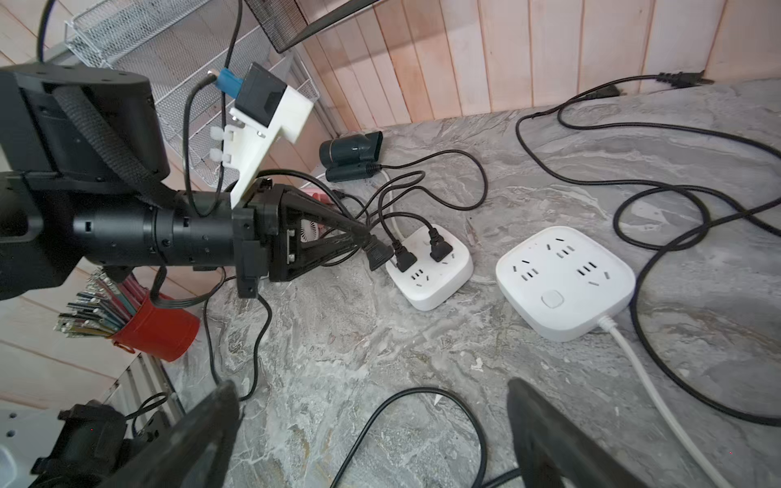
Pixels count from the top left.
<question>To tap the black plug near (440, 248) on the edge nearest to the gripper, which edge should the gripper aim for, right or left as seen by the camera?</question>
<answer>left</answer>
<question>To tap the black plug near (440, 248) on the edge farthest from the gripper, which edge should the gripper aim for, right or left as seen by the camera?</question>
<answer>right</answer>
